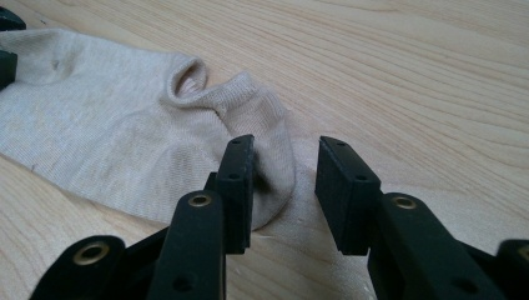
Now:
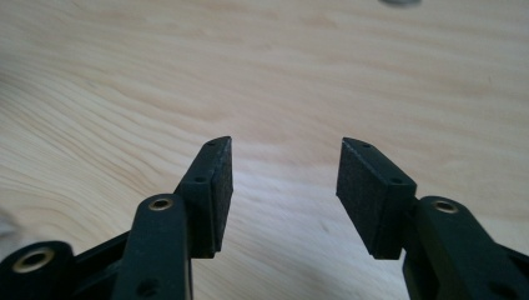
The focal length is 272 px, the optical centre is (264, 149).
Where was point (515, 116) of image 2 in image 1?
out of view
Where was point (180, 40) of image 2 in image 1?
out of view
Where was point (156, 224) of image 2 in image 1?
on the gripper
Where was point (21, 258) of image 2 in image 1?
on the gripper
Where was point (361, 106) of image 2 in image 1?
[431, 85]
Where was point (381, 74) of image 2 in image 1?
[464, 33]
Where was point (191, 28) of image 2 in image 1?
out of view
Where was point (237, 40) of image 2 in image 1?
out of view
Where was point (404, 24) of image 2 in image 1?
out of view
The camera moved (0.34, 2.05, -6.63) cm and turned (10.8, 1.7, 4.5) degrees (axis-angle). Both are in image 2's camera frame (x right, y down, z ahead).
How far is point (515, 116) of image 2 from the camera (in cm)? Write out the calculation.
Same point in image 1: out of view, so can't triangulate
Depth ≈ 19.2 cm
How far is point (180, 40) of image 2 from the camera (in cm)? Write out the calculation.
Same point in image 1: out of view, so can't triangulate
Depth ≈ 28.4 cm
